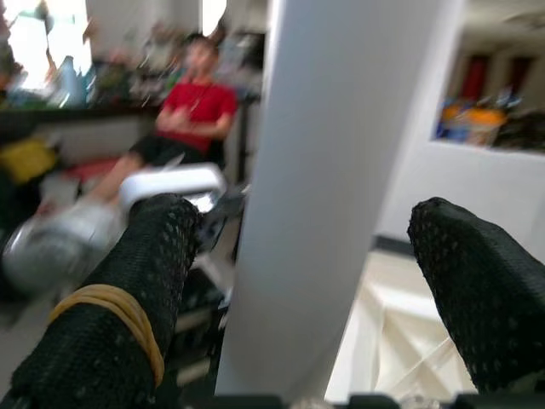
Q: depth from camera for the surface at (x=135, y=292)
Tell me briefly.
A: The range from the camera to the surface at (x=135, y=292) is 6.3 cm.
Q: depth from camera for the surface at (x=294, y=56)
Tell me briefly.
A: The range from the camera to the surface at (x=294, y=56) is 6.9 cm.
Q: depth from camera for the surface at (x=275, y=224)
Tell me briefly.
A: The range from the camera to the surface at (x=275, y=224) is 7.7 cm.
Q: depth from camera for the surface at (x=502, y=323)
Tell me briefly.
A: The range from the camera to the surface at (x=502, y=323) is 6.2 cm.
